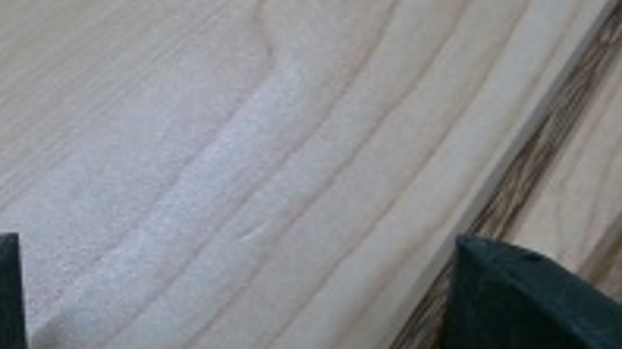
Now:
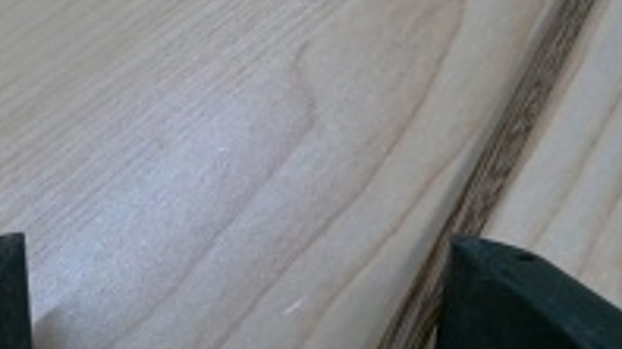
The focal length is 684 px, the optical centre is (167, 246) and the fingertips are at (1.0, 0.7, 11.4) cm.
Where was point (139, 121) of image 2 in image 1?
[110, 67]
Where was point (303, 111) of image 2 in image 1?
[264, 56]
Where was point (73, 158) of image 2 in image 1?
[47, 104]
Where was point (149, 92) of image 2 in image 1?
[117, 42]
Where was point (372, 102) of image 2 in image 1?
[328, 47]
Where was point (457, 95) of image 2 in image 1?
[407, 41]
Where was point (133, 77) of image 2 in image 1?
[102, 28]
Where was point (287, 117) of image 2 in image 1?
[249, 61]
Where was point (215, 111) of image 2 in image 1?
[181, 56]
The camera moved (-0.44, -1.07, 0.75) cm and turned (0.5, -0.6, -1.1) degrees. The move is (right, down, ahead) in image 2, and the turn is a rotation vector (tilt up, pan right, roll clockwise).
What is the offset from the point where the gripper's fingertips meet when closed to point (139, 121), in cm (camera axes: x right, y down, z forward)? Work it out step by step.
Match in image 1: (110, 67)
Lens distortion: small
Without the rotation = (110, 67) rotated by (-0.5, 0.6, 1.1) degrees = (121, 73)
Parallax in y = 73 − 121 = -48 px
Pixels from centre = 73 − 246 = -173 px
Depth = (focal length × move down − pixels from centre × move ahead) / parallax = (684 × (-1.07) − (-173) × 0.75) / (-48) = (-731.88 − (-129.75)) / (-48) = -602.13 / (-48) = 12.5 cm
Right of the camera = (x − centre x) × depth / focal length = (139 − 167) × 12.5 / 684 = -0.5 cm
Down from the camera = (y − centre y) × depth / focal length = (121 − 246) × 12.5 / 684 = -2.3 cm
From the fingertips = (right, down, depth) − fingertips = (-0.5, -2.3, 12.5) − (1.0, 0.7, 11.4) = (-1.5, -3.0, 1.1) cm
Between the fingers? no
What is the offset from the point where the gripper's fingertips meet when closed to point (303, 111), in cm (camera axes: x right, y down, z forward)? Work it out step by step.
Match in image 1: (264, 56)
Lens distortion: small
Without the rotation = (264, 56) rotated by (-0.5, 0.6, 1.1) degrees = (275, 64)
Parallax in y = 64 − 111 = -47 px
Pixels from centre = 64 − 246 = -182 px
Depth = (focal length × move down − pixels from centre × move ahead) / parallax = (684 × (-1.07) − (-182) × 0.75) / (-47) = (-731.88 − (-136.5)) / (-47) = -595.38 / (-47) = 12.7 cm
Right of the camera = (x − centre x) × depth / focal length = (303 − 167) × 12.7 / 684 = 2.5 cm
Down from the camera = (y − centre y) × depth / focal length = (111 − 246) × 12.7 / 684 = -2.5 cm
From the fingertips = (right, down, depth) − fingertips = (2.5, -2.5, 12.7) − (1.0, 0.7, 11.4) = (1.5, -3.2, 1.3) cm
Between the fingers? no
